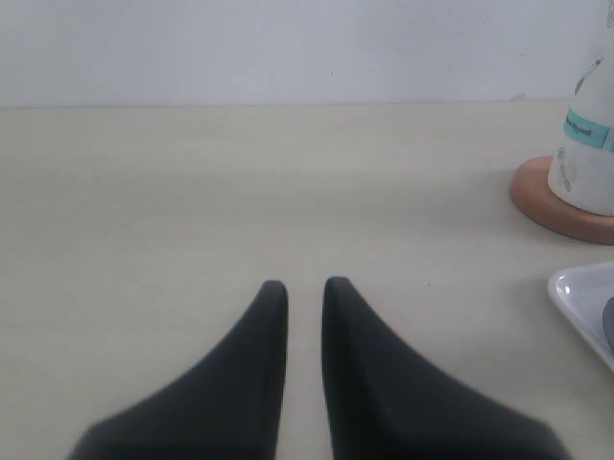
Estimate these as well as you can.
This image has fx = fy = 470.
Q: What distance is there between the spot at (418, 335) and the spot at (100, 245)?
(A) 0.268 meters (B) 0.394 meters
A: (A) 0.268 meters
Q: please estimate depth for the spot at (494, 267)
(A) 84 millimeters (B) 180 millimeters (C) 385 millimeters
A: (C) 385 millimeters
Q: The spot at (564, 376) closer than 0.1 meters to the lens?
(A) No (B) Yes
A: (A) No
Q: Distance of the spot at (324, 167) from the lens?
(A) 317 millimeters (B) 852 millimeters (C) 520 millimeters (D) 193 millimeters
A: (C) 520 millimeters
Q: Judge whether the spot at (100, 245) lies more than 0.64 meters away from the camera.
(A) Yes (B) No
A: (B) No
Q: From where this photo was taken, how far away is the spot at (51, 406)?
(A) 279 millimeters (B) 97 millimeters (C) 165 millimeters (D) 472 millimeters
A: (A) 279 millimeters
